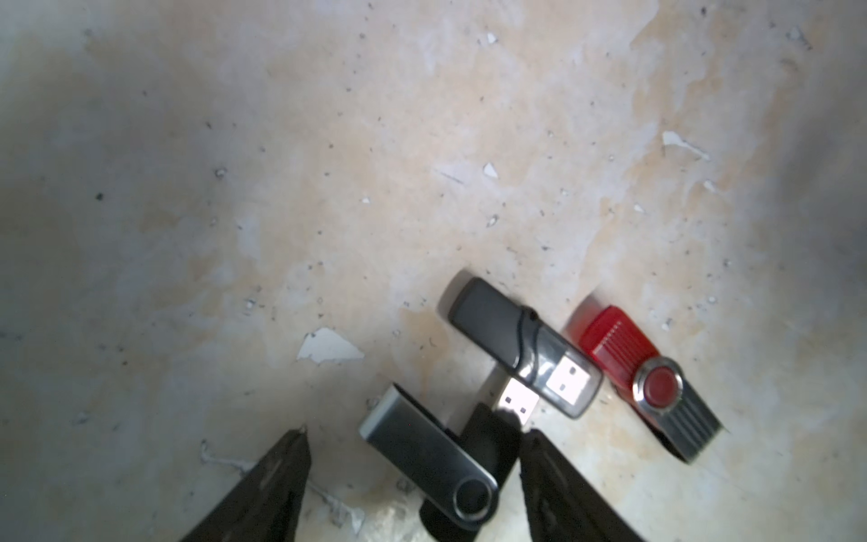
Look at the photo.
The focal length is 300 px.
The red drive @ (645, 375) — how wide is it in reality? [mm] No need to be exact. Digits only.
19
